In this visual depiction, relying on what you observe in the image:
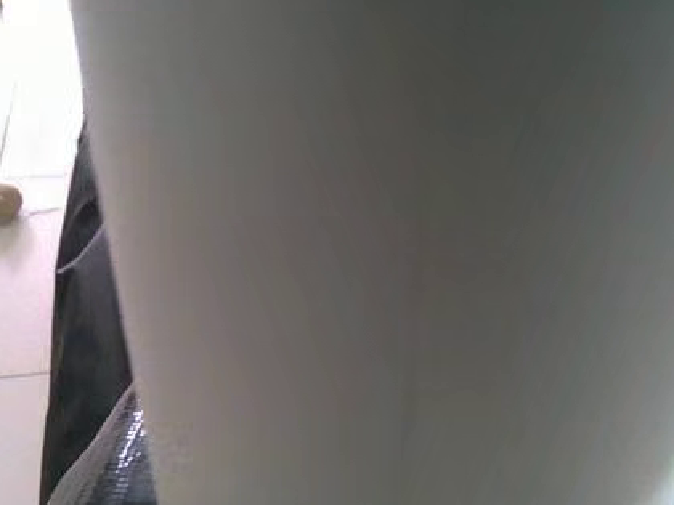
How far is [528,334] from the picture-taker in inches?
1.96

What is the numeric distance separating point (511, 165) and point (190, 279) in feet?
0.084

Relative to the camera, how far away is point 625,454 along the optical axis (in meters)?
0.057

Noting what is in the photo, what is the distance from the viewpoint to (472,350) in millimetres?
50

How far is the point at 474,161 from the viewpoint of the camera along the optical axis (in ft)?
0.146

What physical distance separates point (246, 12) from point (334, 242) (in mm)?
17

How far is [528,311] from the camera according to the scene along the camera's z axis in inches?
1.93

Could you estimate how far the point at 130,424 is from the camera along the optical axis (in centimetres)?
6.6

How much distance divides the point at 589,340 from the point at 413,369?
0.014 meters

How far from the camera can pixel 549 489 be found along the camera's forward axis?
0.182 ft

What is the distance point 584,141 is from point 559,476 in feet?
0.093

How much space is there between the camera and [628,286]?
0.050 meters

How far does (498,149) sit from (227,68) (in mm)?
19

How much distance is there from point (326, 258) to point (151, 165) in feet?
0.051

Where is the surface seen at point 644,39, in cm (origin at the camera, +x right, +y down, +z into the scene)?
(2.0, -1.4, 4.4)

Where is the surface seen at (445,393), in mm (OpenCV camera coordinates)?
(8, 11, 51)

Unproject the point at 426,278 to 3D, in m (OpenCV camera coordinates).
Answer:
(0.006, 0.002, 0.047)

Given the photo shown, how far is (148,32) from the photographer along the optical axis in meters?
0.046
